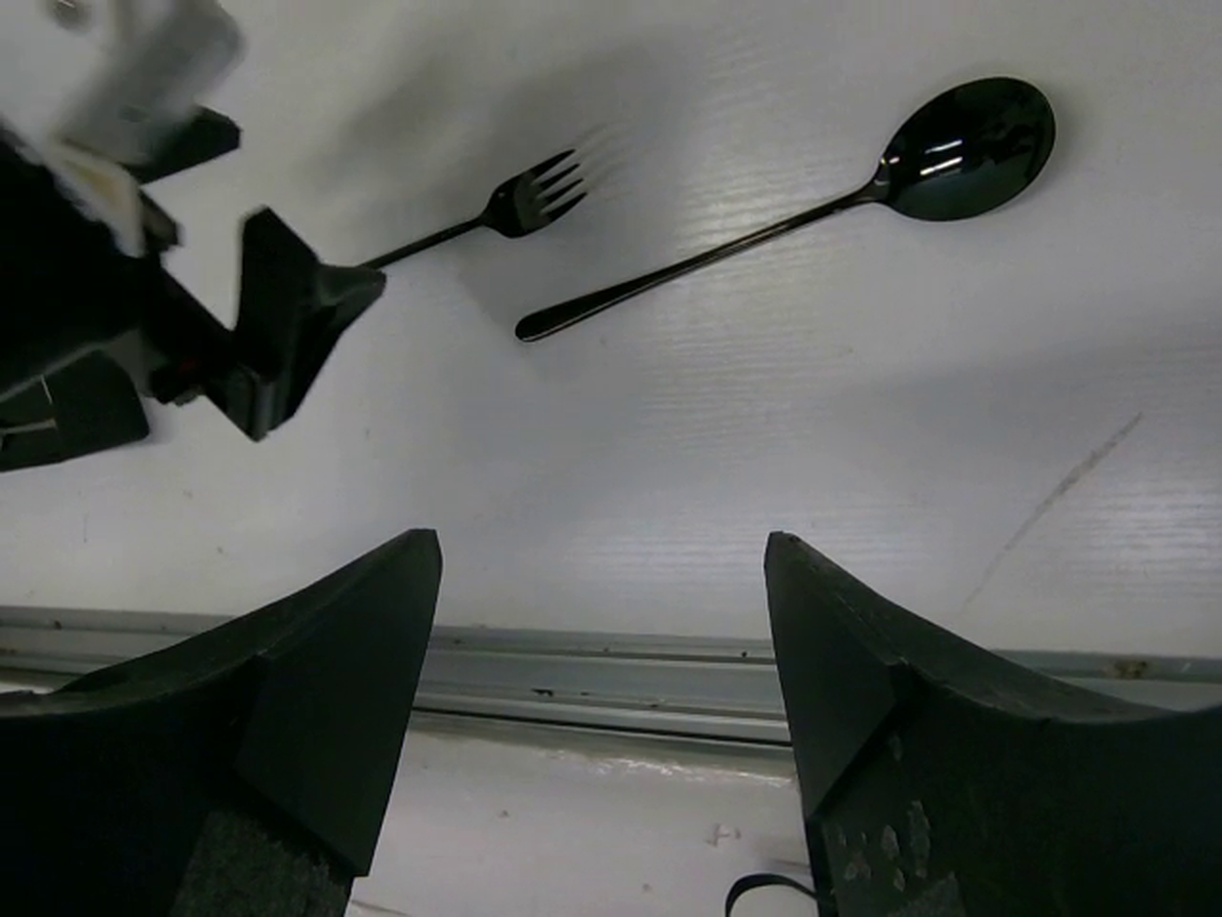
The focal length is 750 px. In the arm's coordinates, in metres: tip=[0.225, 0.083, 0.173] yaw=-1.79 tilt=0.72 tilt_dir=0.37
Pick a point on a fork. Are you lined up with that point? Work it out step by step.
Fork: at (524, 205)
Where the gripper would land if lowered straight down: (798, 398)
Error right in the picture ≈ -0.116 m
Error up in the picture ≈ 0.071 m
Picture right, in the arm's axes = (cos(yaw), sin(yaw)) = (cos(-1.79), sin(-1.79)) = (-0.217, -0.976)
Picture up, in the arm's axes = (-sin(yaw), cos(yaw)) = (0.976, -0.217)
Move = error right · picture right + error up · picture up = -0.116 · (-0.217, -0.976) + 0.071 · (0.976, -0.217) = (0.094, 0.098) m
Goal = tip + move = (0.225, 0.083) + (0.094, 0.098) = (0.319, 0.181) m
Length of the move = √(0.094² + 0.098²) = 0.136 m
Lined up (within 0.02 m)? 0.136 ≥ 0.02, so no
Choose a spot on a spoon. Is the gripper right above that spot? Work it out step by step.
Spoon: at (974, 148)
Where the gripper would land if lowered straight down: (798, 398)
Error right in the picture ≈ 0.053 m
Error up in the picture ≈ 0.085 m
Picture right, in the arm's axes = (cos(yaw), sin(yaw)) = (cos(-1.79), sin(-1.79)) = (-0.217, -0.976)
Picture up, in the arm's axes = (-sin(yaw), cos(yaw)) = (0.976, -0.217)
Move = error right · picture right + error up · picture up = 0.053 · (-0.217, -0.976) + 0.085 · (0.976, -0.217) = (0.071, -0.070) m
Goal = tip + move = (0.225, 0.083) + (0.071, -0.070) = (0.296, 0.013) m
Length of the move = √(0.071² + (-0.070)²) = 0.100 m
Lined up (within 0.02 m)? 0.100 ≥ 0.02, so no
